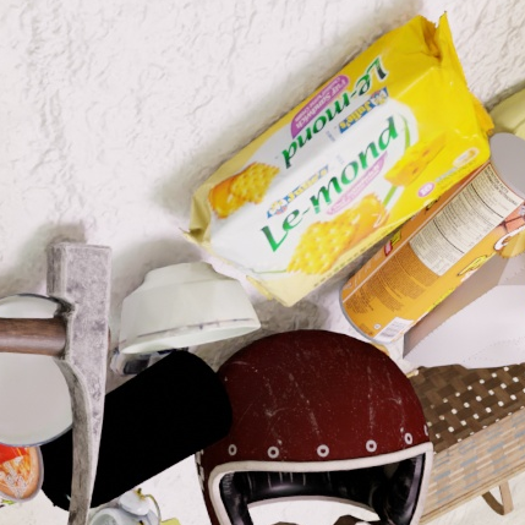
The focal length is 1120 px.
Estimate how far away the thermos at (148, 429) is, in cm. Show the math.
Opposite edges: (43, 493), (220, 378)
Real size across the line of sight ≈ 19.0 cm
Size in the image = √((220 − 43)² + (493 − 378)²) = 211 px
Depth = focal length × real size / size in the image = 1120 × 19.0 / 211 = 100.9 cm
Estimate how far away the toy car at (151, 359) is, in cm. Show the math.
Opposite edges: (115, 352), (189, 351)
Real size across the line of sight ≈ 6.7 cm
Size in the image = √((189 − 115)² + (352 − 351)²) = 74 px
Depth = focal length × real size / size in the image = 1120 × 6.7 / 74 = 101.4 cm
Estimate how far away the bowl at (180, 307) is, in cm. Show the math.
Opposite edges: (118, 343), (257, 315)
Real size across the line of sight ≈ 11.7 cm
Size in the image = √((257 − 118)² + (343 − 315)²) = 142 px
Depth = focal length × real size / size in the image = 1120 × 11.7 / 142 = 92.3 cm
